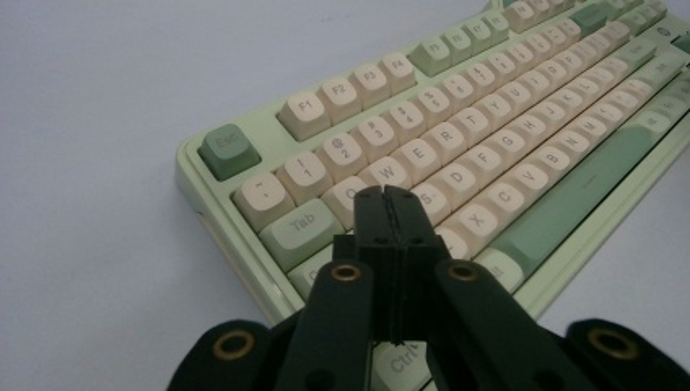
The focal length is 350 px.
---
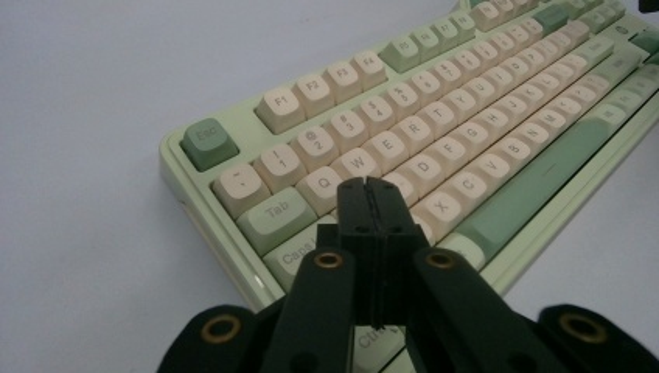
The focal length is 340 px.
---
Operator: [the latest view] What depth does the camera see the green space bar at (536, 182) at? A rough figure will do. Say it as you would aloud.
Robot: Sixteen centimetres
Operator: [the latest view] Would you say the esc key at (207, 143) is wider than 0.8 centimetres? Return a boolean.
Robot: True
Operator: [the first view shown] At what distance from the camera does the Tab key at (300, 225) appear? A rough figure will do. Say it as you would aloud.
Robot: Thirteen centimetres
